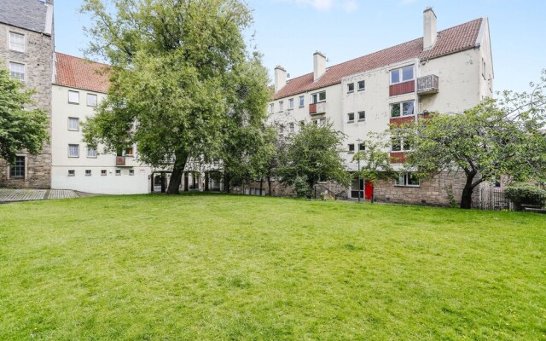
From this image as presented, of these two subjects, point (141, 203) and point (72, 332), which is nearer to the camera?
point (72, 332)

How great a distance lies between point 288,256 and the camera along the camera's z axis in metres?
6.98

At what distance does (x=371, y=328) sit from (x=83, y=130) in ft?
74.2

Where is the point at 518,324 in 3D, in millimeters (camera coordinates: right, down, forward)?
(3444, 2162, 4086)

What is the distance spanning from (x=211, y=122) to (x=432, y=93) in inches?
719

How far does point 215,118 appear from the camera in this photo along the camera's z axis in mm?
17797

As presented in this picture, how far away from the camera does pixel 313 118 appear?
33625 mm

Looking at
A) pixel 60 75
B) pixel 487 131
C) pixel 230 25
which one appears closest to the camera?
pixel 487 131

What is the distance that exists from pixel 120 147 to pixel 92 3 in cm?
959

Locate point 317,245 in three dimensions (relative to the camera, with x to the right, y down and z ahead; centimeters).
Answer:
(120, 202, 777)

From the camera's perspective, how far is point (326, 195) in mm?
26391

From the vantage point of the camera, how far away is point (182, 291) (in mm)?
5160

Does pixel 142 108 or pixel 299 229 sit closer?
pixel 299 229

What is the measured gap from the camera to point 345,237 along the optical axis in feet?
28.3

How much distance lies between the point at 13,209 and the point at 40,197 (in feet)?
32.9

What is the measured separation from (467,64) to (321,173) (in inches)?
542

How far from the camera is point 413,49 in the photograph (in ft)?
89.0

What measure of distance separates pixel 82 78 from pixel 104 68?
1244 cm

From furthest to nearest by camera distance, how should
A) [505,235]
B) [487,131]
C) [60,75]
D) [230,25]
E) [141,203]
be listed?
[60,75], [230,25], [141,203], [487,131], [505,235]

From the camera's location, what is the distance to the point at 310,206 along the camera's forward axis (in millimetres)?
15523

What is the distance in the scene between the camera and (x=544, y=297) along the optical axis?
193 inches

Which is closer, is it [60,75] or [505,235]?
[505,235]

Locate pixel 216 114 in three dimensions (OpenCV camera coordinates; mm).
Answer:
(-3434, -3382, 17609)
